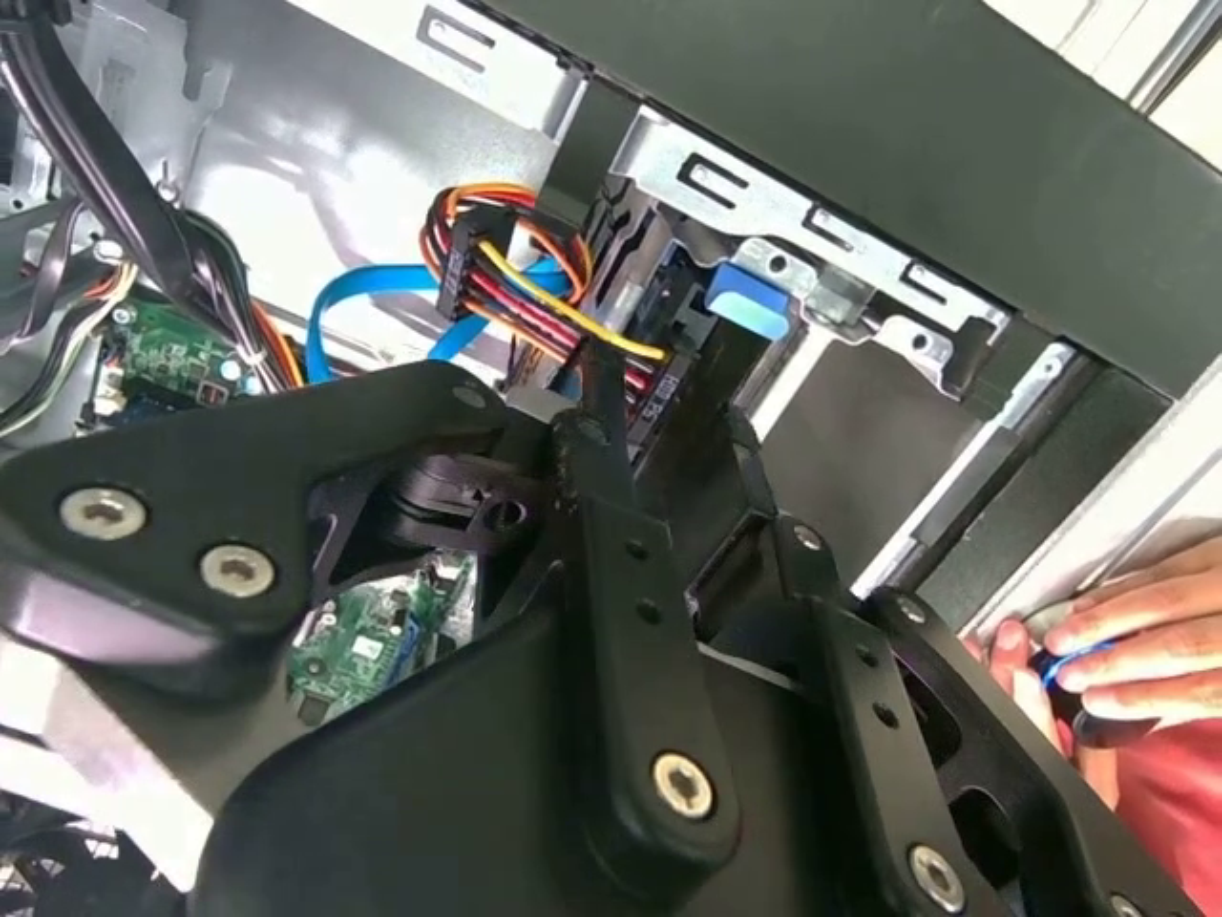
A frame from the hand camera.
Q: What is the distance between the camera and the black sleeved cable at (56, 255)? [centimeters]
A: 21.1 cm
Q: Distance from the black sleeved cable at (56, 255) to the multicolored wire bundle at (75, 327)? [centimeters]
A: 8.7 cm
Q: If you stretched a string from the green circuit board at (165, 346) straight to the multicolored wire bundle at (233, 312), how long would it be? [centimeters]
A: 9.1 cm
